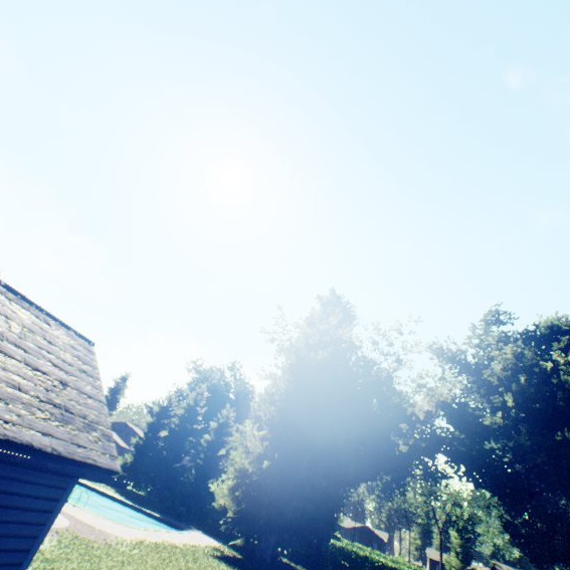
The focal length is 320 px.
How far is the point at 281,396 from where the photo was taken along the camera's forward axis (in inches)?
1080

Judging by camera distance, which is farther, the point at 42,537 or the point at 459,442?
the point at 459,442

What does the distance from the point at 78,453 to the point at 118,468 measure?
967 mm

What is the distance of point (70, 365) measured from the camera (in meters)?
7.00

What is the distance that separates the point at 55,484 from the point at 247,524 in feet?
77.6

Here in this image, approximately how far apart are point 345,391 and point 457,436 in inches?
1046

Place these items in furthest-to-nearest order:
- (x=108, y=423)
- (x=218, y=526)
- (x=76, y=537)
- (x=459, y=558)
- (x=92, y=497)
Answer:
(x=459, y=558), (x=218, y=526), (x=92, y=497), (x=76, y=537), (x=108, y=423)

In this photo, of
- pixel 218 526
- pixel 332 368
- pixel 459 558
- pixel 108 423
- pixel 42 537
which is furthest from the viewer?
pixel 459 558

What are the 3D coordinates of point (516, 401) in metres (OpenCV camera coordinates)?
(28.66, 14.52, 38.96)

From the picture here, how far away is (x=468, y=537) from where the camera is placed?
222ft

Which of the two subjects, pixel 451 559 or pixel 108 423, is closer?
pixel 108 423

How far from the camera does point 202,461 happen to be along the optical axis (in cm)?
3944

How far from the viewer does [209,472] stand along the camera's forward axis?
38596 millimetres

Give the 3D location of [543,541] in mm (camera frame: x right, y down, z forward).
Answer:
(33795, 33564, 41069)

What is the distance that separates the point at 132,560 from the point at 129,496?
2533cm

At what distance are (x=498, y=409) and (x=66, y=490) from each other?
4475 centimetres

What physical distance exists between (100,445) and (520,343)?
4297 centimetres

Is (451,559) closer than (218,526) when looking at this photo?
No

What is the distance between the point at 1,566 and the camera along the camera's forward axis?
475cm

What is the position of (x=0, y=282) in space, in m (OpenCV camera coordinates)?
(-5.69, -0.02, 6.62)

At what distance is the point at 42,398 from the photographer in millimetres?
5602

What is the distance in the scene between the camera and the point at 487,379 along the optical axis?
4044cm

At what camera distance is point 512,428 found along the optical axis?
37.6m
